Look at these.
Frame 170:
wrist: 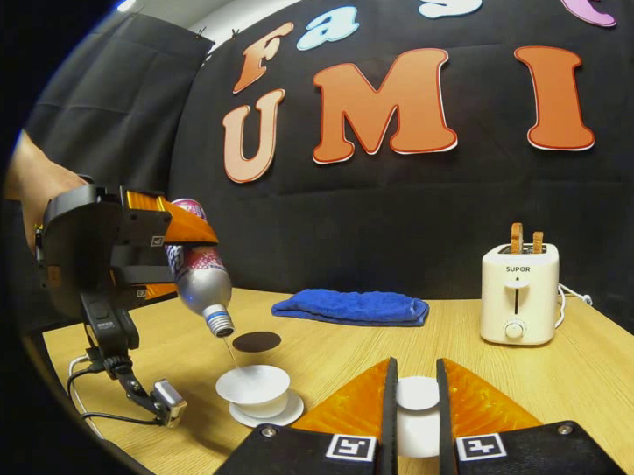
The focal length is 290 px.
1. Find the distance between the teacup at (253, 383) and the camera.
Maybe 246 mm.
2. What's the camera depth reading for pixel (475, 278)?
I'd estimate 529 mm.
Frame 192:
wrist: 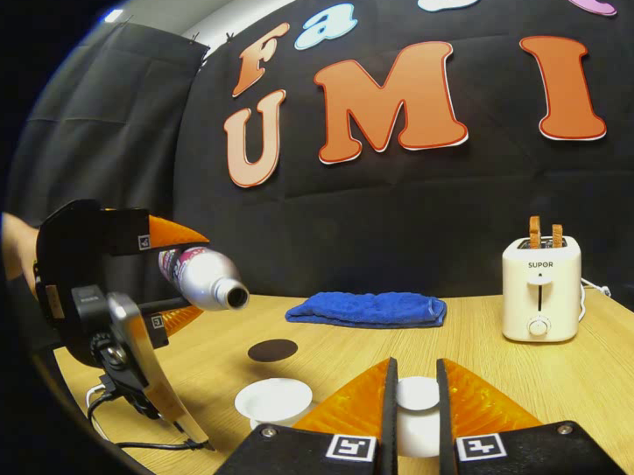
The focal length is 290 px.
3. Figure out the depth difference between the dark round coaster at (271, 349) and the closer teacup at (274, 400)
That's about 258 mm.
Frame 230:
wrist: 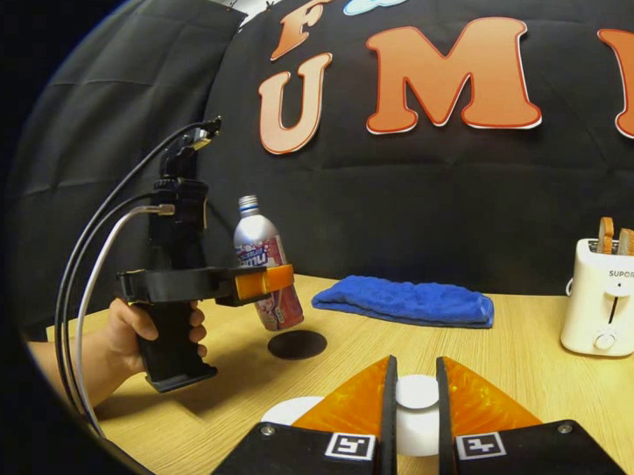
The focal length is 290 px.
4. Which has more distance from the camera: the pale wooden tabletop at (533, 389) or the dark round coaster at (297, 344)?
The dark round coaster is more distant.
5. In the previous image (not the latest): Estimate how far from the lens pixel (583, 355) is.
It's about 198 mm away.
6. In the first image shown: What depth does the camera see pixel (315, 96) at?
Roughly 712 mm.
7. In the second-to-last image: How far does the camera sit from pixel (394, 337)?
Estimated at 448 mm.
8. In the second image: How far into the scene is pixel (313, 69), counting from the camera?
Estimated at 703 mm.
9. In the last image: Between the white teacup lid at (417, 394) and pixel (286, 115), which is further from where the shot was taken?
pixel (286, 115)
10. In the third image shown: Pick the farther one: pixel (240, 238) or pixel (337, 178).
Pixel (337, 178), I'd say.
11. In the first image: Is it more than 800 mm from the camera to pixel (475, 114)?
no
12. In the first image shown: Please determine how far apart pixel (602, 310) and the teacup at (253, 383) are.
approx 662 mm
